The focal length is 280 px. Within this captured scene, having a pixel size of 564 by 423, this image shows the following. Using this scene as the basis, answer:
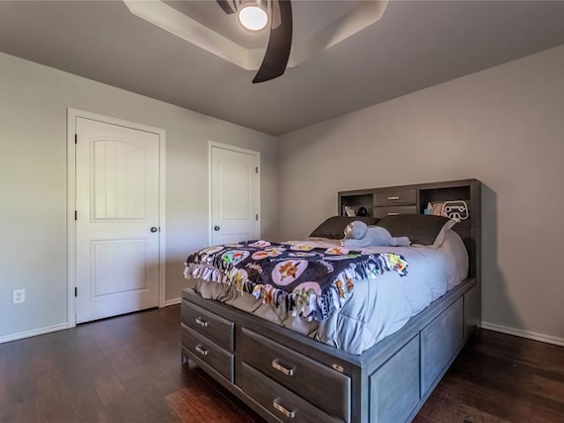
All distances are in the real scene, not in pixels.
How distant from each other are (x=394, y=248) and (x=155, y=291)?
271 centimetres

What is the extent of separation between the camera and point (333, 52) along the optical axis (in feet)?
7.58

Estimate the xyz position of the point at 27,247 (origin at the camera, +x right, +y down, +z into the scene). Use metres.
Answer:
(-2.24, 0.31, 2.53)

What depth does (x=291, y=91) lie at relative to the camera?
3023 millimetres

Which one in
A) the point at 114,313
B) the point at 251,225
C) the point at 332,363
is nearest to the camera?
the point at 332,363

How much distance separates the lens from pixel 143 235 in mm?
3200

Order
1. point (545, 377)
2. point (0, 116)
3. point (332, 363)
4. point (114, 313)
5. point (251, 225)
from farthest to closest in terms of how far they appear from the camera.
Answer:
point (251, 225) → point (114, 313) → point (0, 116) → point (545, 377) → point (332, 363)

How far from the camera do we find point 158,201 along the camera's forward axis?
3319mm

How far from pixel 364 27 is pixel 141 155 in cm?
259

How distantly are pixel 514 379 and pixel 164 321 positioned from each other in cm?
289

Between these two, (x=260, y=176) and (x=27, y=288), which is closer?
(x=27, y=288)

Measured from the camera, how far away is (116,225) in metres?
3.03

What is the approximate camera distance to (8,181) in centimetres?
245

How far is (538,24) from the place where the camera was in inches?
76.2

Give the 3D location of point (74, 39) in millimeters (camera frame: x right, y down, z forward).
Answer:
(-1625, -1358, 2245)

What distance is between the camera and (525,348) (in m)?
2.11

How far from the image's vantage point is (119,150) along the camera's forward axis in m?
3.05

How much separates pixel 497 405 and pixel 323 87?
2.87 metres

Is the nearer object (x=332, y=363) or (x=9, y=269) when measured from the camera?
(x=332, y=363)

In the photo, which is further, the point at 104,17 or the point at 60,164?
the point at 60,164

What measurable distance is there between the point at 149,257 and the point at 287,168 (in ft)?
7.85

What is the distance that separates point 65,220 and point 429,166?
367cm

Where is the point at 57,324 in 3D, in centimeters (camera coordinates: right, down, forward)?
(-209, 105, 267)
